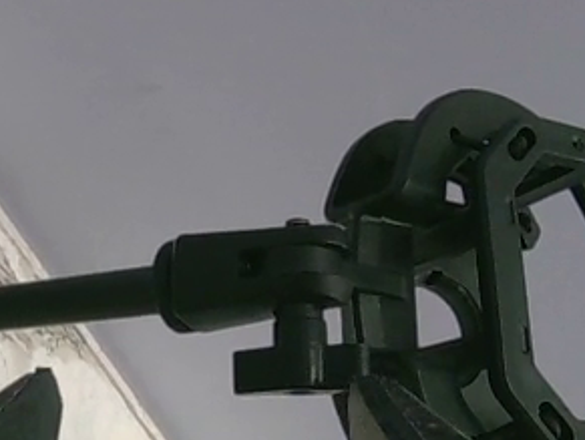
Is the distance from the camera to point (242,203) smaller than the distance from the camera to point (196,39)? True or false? False
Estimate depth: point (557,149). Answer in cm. 19cm
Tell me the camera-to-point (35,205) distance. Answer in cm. 46cm
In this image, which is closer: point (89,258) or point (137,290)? Point (137,290)
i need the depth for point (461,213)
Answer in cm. 17cm
